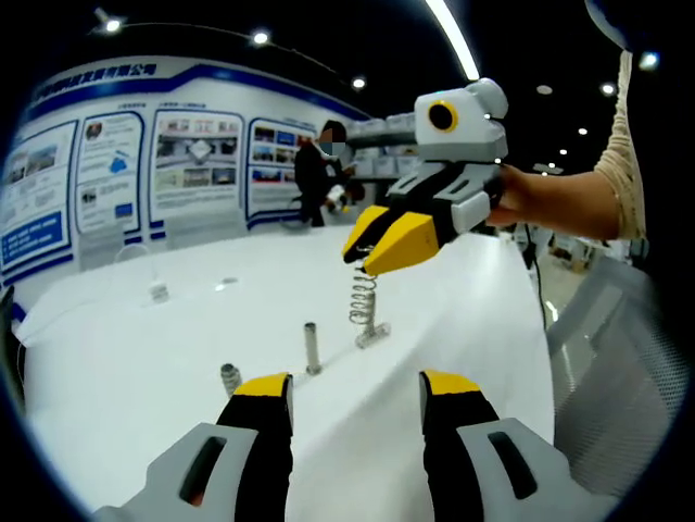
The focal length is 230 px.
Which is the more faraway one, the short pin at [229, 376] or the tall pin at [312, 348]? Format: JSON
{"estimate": "tall pin"}

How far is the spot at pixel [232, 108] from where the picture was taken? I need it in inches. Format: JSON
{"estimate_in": 65.2}

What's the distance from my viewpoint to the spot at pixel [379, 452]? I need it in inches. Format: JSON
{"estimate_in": 5.1}

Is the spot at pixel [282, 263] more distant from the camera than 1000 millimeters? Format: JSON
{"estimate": false}

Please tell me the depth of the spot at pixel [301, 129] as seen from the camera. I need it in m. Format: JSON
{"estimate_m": 2.382}

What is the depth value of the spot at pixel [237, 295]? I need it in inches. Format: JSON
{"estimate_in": 15.6}

